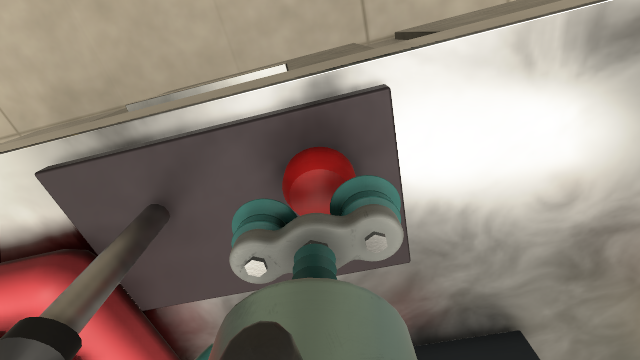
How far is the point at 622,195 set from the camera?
0.648 ft

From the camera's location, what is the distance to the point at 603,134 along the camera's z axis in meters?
0.18

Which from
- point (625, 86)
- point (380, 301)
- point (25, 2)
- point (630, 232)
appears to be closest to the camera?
point (380, 301)

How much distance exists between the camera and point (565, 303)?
0.25 meters

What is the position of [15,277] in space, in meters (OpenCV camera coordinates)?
(-0.195, 0.063, 0.180)

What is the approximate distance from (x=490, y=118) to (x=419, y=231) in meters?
0.09

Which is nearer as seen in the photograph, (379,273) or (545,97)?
(545,97)

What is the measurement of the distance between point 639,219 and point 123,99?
1290 millimetres

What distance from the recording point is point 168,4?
34.92 inches

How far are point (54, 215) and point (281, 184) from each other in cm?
16.8

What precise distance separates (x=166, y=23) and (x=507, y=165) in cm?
107.7

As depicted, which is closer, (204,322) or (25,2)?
(204,322)

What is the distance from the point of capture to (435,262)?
224mm

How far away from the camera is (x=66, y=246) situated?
0.21m

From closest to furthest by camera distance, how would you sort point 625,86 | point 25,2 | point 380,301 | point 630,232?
point 380,301 < point 625,86 < point 630,232 < point 25,2

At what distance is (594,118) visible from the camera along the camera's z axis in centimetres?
17.2

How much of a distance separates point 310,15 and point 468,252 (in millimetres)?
914

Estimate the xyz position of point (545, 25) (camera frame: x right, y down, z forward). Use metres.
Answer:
(0.119, -0.081, 0.148)

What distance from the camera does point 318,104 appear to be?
6.09 inches

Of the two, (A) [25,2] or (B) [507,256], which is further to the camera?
(A) [25,2]

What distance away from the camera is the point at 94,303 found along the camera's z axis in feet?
0.40

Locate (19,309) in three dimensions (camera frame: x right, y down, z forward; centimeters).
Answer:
(-18.7, 8.1, 17.5)

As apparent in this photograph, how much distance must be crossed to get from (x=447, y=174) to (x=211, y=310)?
22.4cm
